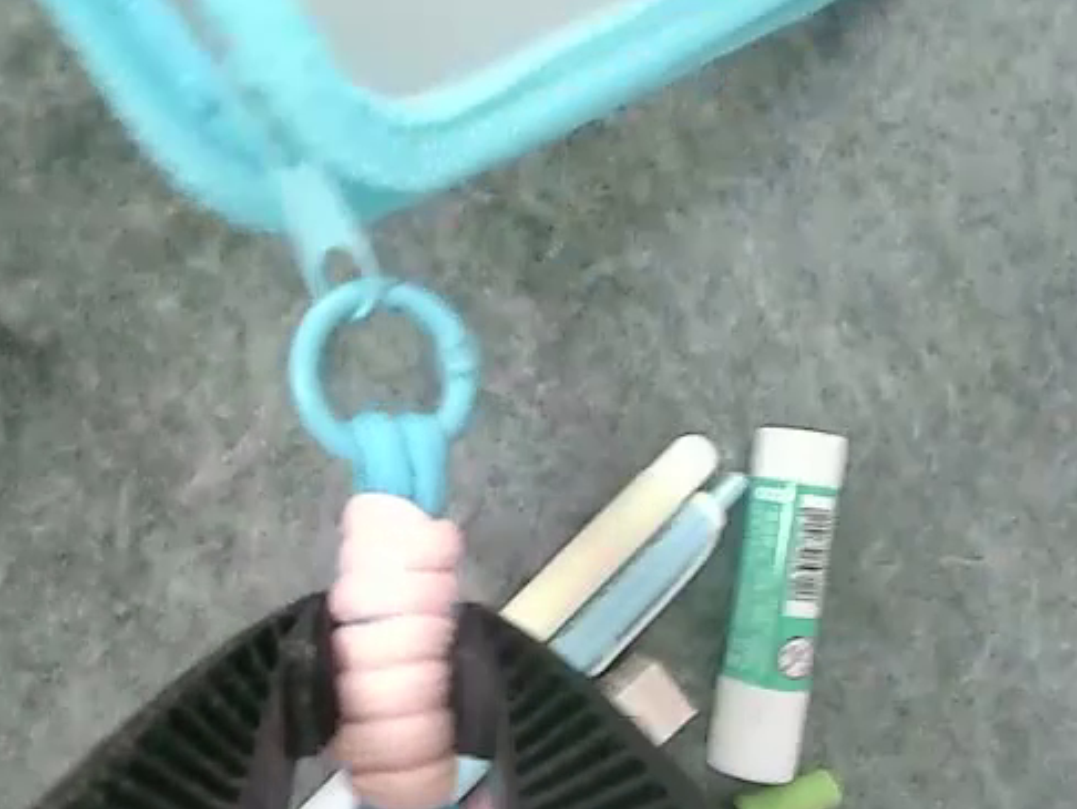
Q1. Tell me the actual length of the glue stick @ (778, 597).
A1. 8.3 centimeters

